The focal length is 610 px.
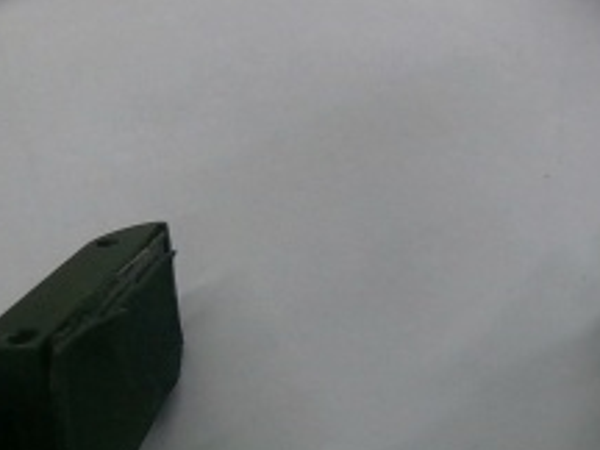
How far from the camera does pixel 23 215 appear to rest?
0.12 meters

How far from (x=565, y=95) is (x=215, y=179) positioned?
76 mm

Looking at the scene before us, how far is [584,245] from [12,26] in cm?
13.5

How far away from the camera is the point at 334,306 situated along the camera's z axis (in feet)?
0.35

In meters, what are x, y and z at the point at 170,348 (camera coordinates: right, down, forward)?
(-0.020, 0.020, 0.098)

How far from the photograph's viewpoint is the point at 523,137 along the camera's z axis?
122 mm

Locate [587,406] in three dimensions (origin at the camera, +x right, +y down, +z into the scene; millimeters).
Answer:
(48, 31, 95)

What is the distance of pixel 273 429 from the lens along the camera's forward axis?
99 millimetres

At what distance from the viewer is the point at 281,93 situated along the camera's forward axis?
13.3 centimetres

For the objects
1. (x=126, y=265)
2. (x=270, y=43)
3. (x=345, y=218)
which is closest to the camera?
(x=126, y=265)

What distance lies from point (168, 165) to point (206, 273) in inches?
1.03

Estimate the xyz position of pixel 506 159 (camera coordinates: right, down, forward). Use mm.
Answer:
(42, -13, 120)

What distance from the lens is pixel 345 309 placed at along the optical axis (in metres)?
0.11

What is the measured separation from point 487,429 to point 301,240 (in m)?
0.05

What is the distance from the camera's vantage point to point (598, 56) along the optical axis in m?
0.13

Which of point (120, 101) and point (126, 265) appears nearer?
point (126, 265)

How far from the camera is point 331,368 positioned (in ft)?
0.34

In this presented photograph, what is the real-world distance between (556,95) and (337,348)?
0.07 metres

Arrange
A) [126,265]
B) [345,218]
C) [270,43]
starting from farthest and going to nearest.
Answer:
[270,43] → [345,218] → [126,265]

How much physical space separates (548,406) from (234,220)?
67 mm

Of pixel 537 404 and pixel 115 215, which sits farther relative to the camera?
pixel 115 215

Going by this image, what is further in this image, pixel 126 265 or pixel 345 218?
pixel 345 218

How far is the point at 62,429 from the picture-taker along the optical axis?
0.06m
